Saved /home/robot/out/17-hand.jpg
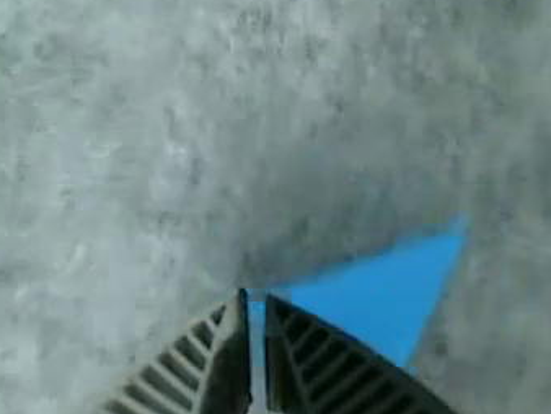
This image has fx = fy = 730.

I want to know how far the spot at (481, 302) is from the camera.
~13.9 cm
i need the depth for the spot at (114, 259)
~13.7 cm
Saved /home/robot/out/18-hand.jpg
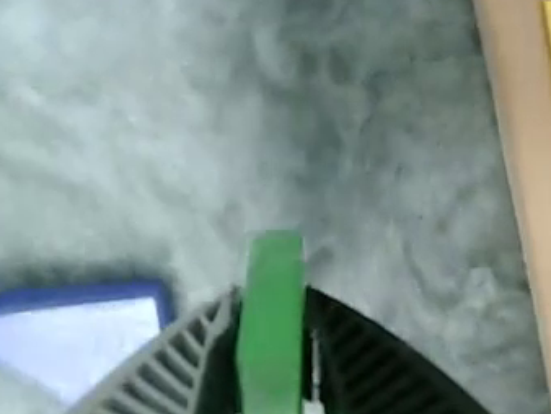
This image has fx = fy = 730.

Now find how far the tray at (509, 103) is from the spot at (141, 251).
~8.2 cm
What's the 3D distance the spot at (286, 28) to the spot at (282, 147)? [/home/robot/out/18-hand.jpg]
~2.4 cm
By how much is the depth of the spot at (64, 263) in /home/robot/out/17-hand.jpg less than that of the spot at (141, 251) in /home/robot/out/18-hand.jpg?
2.5 cm
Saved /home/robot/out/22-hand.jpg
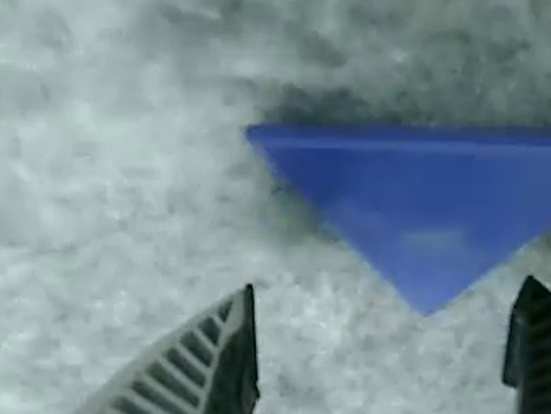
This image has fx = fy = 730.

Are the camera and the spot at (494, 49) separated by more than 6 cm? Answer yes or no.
yes
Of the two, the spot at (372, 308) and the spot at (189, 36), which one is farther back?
the spot at (372, 308)
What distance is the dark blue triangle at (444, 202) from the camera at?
~12.7 cm
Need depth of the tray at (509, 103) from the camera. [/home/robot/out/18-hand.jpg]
~13.8 cm
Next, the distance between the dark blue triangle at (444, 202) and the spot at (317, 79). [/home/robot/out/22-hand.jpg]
~3.1 cm
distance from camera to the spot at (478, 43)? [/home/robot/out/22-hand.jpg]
~12.2 cm
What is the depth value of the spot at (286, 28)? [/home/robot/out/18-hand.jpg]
~13.9 cm
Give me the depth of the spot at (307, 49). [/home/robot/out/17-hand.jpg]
~13.7 cm
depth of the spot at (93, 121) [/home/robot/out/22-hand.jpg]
~13.1 cm
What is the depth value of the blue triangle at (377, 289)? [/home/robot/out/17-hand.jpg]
~13.2 cm
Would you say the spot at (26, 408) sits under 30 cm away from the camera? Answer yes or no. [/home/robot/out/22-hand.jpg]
yes
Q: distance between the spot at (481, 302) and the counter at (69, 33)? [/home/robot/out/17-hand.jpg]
~9.1 cm
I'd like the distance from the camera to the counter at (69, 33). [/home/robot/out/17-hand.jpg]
~13.5 cm
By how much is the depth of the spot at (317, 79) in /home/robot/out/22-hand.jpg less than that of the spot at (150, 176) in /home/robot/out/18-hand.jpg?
2.8 cm
